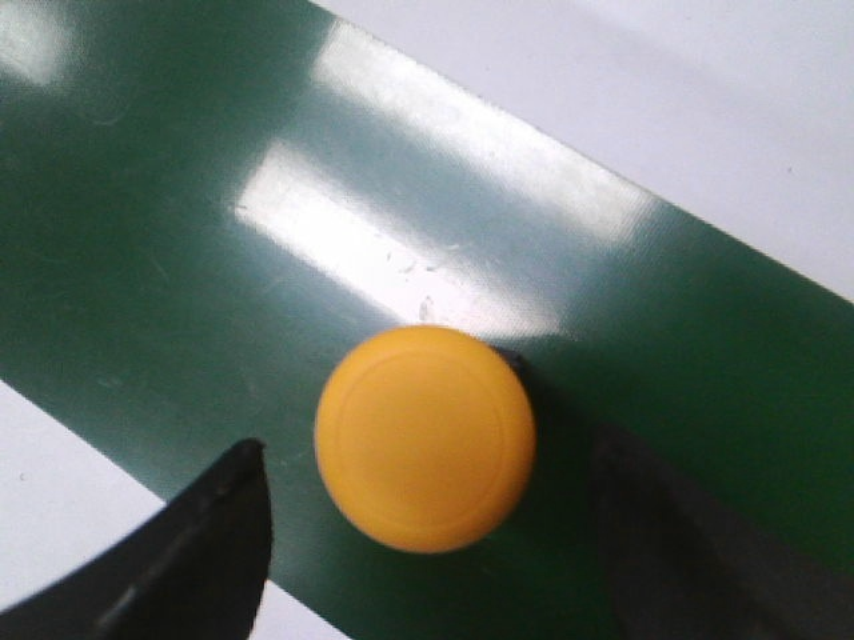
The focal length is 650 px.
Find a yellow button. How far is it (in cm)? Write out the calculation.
Location: (424, 439)
Edges: (424, 326), (424, 551)
Size in the image = 551 - 326 = 225 px
Real size: about 3.7 cm
Distance from the camera = focal length * real size / size in the image = 650 * 3.7 / 225 = 10.7 cm
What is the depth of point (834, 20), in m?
0.25
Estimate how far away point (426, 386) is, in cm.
11.0
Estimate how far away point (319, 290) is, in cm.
19.0
